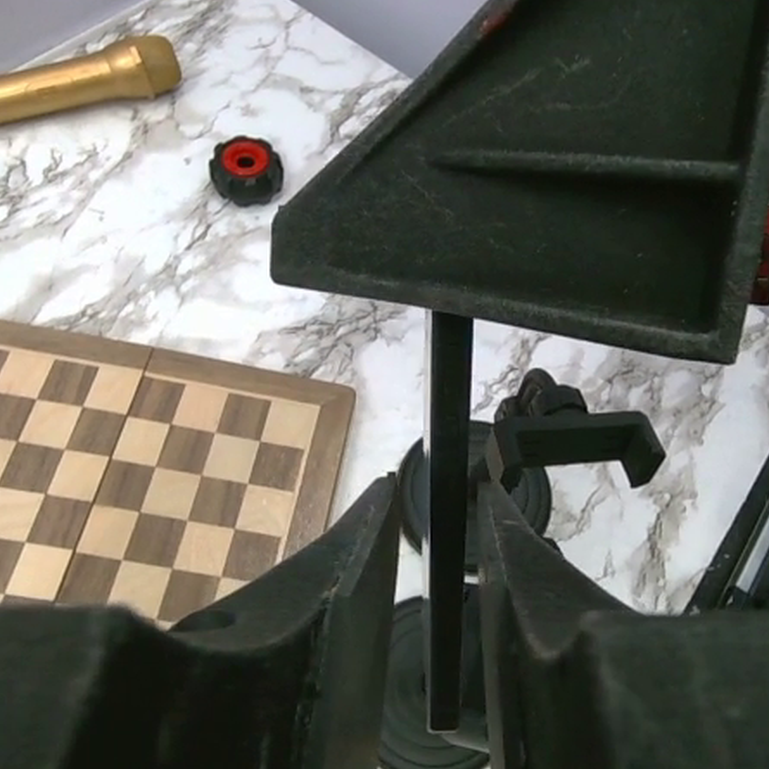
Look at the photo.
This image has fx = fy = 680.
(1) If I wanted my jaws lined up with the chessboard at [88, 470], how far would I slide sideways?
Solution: left 0.234 m
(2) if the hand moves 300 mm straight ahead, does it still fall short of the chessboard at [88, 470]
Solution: no
